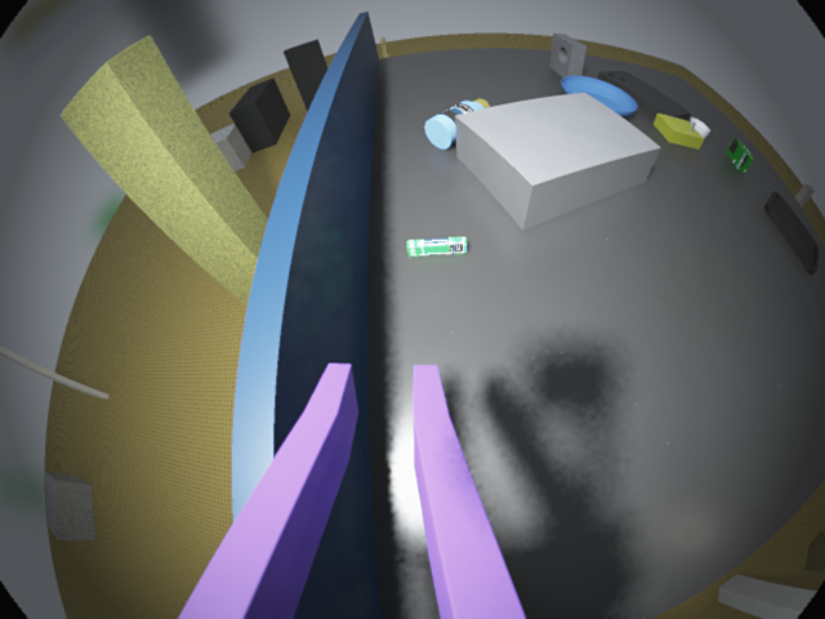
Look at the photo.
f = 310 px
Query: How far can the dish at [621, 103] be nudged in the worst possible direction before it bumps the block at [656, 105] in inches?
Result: about 1.8 inches
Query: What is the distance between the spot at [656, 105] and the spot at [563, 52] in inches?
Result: about 8.4 inches
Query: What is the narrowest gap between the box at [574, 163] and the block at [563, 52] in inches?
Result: about 7.9 inches
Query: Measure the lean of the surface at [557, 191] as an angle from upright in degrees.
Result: about 0°
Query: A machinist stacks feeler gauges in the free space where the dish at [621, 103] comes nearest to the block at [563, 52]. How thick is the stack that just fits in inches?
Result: about 1.2 inches
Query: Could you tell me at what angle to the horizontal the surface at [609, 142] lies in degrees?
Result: about 0°
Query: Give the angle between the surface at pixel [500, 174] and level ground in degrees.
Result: about 90°
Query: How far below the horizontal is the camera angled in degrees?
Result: about 63°
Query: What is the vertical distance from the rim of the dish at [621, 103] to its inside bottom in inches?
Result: about 1.0 inches
